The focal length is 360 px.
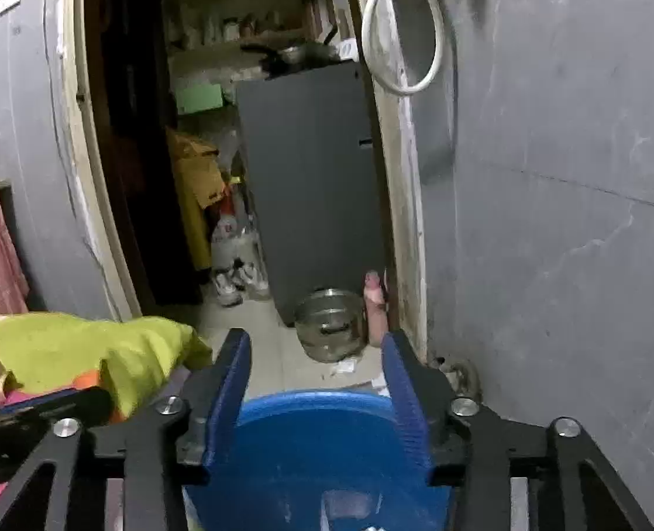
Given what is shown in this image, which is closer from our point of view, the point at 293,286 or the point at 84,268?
the point at 84,268

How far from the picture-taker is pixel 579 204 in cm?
40.0

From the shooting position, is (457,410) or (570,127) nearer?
(457,410)

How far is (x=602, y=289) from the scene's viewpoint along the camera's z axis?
37.8 cm

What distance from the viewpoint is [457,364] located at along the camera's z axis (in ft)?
2.872

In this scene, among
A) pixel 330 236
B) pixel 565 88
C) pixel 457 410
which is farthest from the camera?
pixel 330 236

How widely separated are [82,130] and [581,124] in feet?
3.005

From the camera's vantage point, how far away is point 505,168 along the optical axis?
55.8 cm

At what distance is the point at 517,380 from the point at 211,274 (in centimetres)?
138.2

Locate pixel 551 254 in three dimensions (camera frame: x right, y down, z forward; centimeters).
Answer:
(35.2, -1.2, 48.5)

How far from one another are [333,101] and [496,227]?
65.9 cm

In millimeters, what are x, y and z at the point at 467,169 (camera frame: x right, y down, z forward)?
(297, -196, 695)

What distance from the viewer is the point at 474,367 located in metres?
0.826

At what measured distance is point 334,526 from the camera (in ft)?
1.248

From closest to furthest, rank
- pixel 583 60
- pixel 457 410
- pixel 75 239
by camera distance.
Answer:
1. pixel 457 410
2. pixel 583 60
3. pixel 75 239

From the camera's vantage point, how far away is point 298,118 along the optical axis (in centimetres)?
102.0

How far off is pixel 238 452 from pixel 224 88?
180.3 cm

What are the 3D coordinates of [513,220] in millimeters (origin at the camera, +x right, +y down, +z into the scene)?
(330, -74, 571)

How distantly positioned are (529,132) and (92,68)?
0.935 metres

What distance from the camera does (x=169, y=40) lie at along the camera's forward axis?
1.546 metres

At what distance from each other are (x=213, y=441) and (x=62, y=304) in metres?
0.905

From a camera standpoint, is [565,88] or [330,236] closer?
[565,88]

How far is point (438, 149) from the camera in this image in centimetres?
73.8
